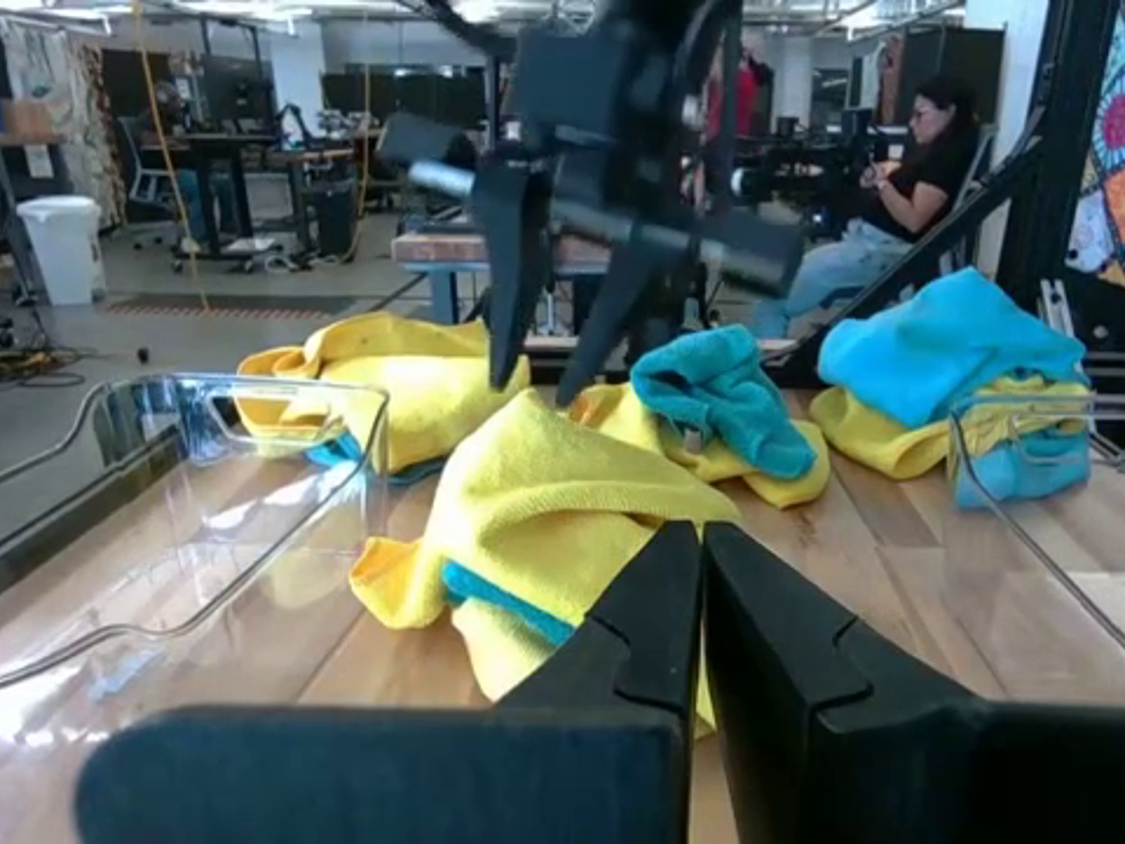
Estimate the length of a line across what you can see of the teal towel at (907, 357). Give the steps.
Actual size ≈ 15.8 cm
Edge pixels: (828, 381), (1037, 319)
Size in pixels = √((1037 - 828)² + (381 - 319)²) = 218 px
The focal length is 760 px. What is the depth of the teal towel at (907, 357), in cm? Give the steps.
Depth = focal length × actual size / size in pixels = 760 × 15.8 / 218 = 55.1 cm
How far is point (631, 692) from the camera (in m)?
0.060
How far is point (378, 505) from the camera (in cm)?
51.6
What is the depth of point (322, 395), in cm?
50.6
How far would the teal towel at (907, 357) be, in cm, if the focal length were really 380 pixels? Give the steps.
Depth = focal length × actual size / size in pixels = 380 × 15.8 / 218 = 27.5 cm
